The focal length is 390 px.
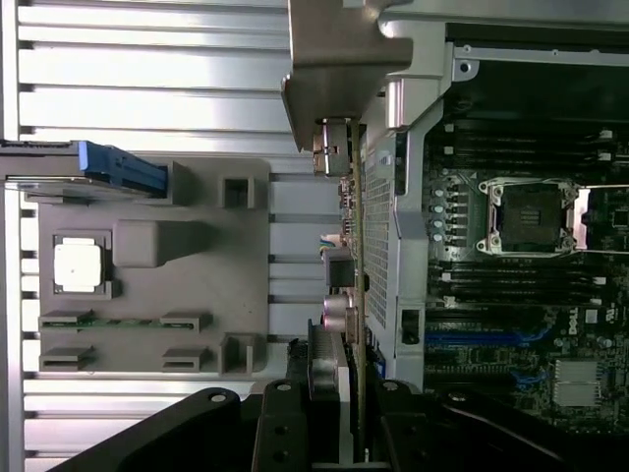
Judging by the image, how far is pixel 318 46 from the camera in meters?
0.083

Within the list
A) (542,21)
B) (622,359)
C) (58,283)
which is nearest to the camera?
(542,21)

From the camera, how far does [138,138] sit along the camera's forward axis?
1.224 ft

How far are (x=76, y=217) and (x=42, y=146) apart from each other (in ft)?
0.542

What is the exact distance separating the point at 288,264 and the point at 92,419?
0.820 feet

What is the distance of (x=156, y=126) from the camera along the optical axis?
14.68 inches

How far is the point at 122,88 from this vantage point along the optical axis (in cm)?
37.1

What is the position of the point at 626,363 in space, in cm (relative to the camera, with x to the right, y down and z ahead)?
(30.9, 12.1, 37.8)

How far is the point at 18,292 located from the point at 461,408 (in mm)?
428

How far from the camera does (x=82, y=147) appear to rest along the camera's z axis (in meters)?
0.211

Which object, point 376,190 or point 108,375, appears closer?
point 376,190

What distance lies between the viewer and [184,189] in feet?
1.182

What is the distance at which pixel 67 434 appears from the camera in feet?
1.256

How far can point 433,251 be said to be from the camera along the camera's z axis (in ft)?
1.202

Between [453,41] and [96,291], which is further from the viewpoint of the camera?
[96,291]

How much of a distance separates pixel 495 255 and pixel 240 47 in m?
0.316

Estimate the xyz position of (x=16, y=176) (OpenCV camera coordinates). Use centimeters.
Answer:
(-17.1, -3.7, 22.0)
